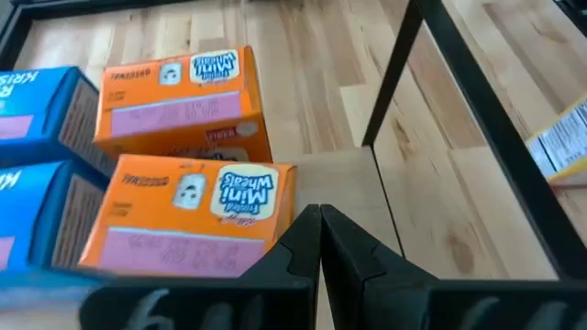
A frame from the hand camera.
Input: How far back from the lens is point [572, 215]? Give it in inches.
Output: 10.4 inches
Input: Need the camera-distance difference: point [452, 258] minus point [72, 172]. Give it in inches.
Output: 5.1 inches
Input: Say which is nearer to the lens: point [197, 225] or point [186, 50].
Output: Point [197, 225]
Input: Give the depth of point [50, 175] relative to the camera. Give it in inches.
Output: 4.5 inches
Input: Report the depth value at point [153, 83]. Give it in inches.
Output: 5.2 inches
